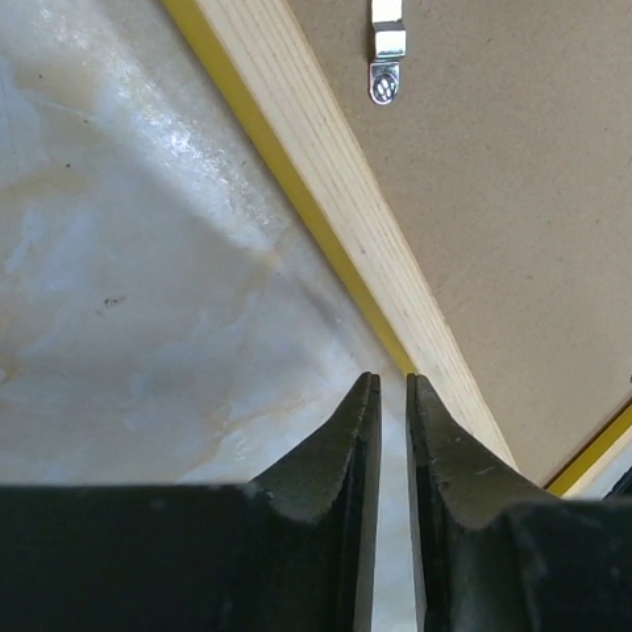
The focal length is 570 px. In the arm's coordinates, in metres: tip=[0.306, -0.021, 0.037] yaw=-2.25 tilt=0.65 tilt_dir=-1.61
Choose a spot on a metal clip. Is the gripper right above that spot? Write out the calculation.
Metal clip: pixel (390, 36)
Spot straight below the gripper: (345, 343)
Gap right in the image: about 0.006 m
Gap up in the image: about 0.083 m
Image right, in the arm's axes = (cos(yaw), sin(yaw)) = (cos(-2.25), sin(-2.25)) = (-0.628, -0.778)
Image up, in the arm's axes = (-sin(yaw), cos(yaw)) = (0.778, -0.628)
Move = gap right * image right + gap up * image up = 0.006 * (-0.628, -0.778) + 0.083 * (0.778, -0.628) = (0.061, -0.057) m
Target = tip + move = (0.306, -0.021) + (0.061, -0.057) = (0.367, -0.078) m
Length of the move = sqrt(0.061^2 + (-0.057)^2) = 0.083 m
Lined up (within 0.02 m)? 0.083 >= 0.02, so no
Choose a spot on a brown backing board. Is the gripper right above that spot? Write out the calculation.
Brown backing board: pixel (611, 141)
Spot straight below the gripper: (345, 343)
Gap right in the image: about 0.093 m
Gap up in the image: about 0.051 m
Image right, in the arm's axes = (cos(yaw), sin(yaw)) = (cos(-2.25), sin(-2.25)) = (-0.628, -0.778)
Image up, in the arm's axes = (-sin(yaw), cos(yaw)) = (0.778, -0.628)
Move = gap right * image right + gap up * image up = 0.093 * (-0.628, -0.778) + 0.051 * (0.778, -0.628) = (-0.019, -0.104) m
Target = tip + move = (0.306, -0.021) + (-0.019, -0.104) = (0.287, -0.125) m
Length of the move = sqrt((-0.019)^2 + (-0.104)^2) = 0.106 m
Lined up (within 0.02 m)? 0.106 >= 0.02, so no
